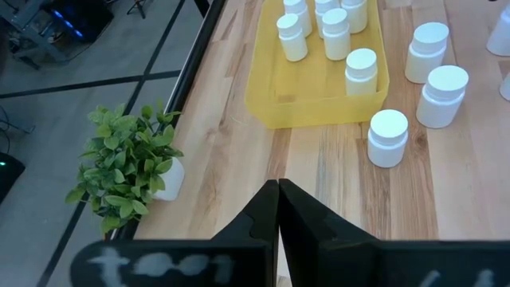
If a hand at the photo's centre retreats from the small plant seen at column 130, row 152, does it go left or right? Right
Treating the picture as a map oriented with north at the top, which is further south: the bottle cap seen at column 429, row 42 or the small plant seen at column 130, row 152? The small plant
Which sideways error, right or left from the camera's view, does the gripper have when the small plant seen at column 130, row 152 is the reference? Right
